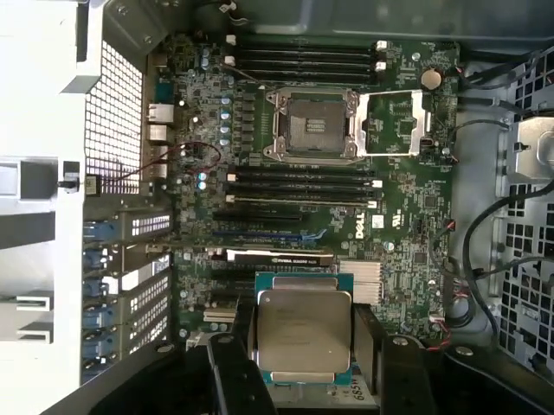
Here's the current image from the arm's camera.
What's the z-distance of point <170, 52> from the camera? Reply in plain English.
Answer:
Approximately 34.6 centimeters.
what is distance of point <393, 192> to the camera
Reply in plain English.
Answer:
Depth: 35.3 centimeters.
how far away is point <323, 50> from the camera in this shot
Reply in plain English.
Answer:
Point <323, 50> sits about 34.4 centimeters away.
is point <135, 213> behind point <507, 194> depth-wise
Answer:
Nope.
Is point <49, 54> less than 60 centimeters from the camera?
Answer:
Yep.
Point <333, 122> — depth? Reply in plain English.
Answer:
Maybe 34.6 centimeters.
